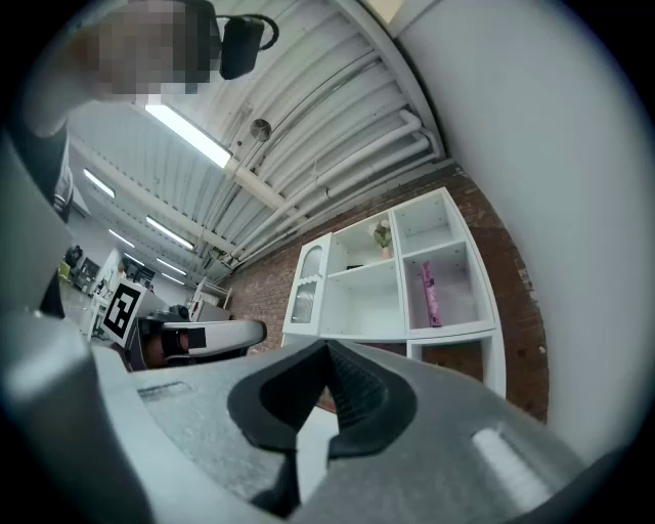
Query: the depth at the shelf at column 349, row 302? A rough figure will do. Reply in plain English.
Result: The depth of the shelf at column 349, row 302 is 1.0 m.
Query: Guess how far the point at column 214, row 210 is from the lens. A rough figure will do. Reply in plain English.
Result: Measured from the camera, the point at column 214, row 210 is 2.5 m away.
Query: Which is nearer to us in this shot, the point at column 404, row 199 or the point at column 235, row 247? Reply in plain English.
Result: Checking the point at column 404, row 199 against the point at column 235, row 247, the one with less depth is the point at column 404, row 199.
